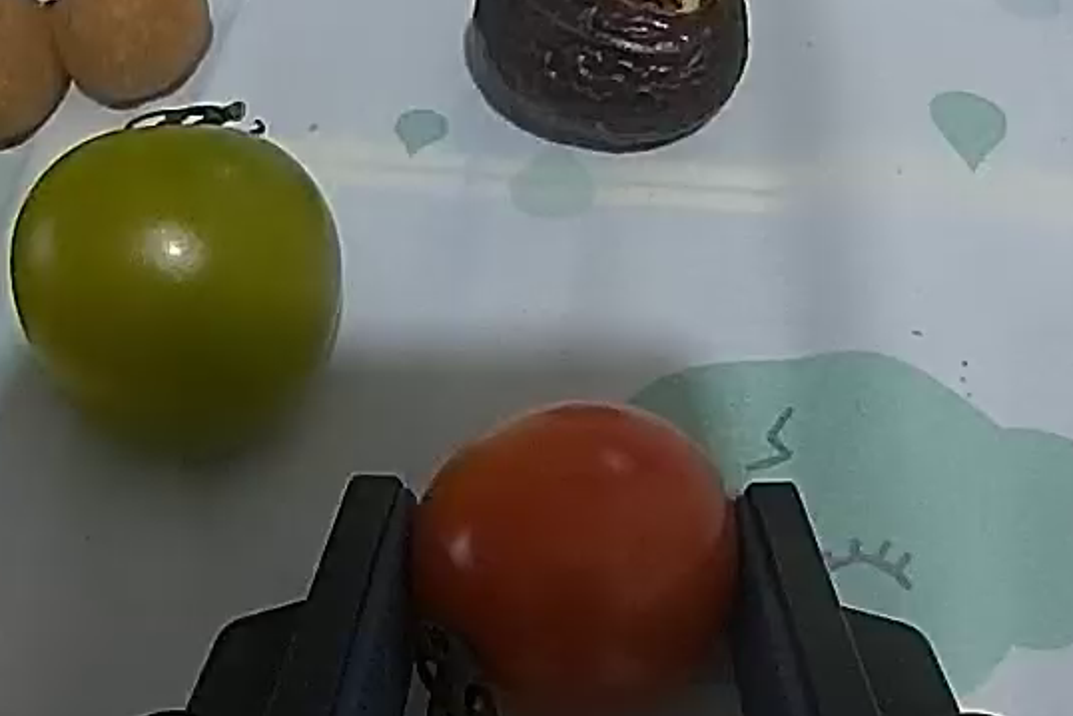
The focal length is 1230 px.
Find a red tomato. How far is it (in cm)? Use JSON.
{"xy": [577, 541], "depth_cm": 10.5}
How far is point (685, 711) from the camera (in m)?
0.12
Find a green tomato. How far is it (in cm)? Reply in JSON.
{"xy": [178, 254], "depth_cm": 12.3}
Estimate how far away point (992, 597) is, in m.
0.12
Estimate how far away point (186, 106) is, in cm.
17.9
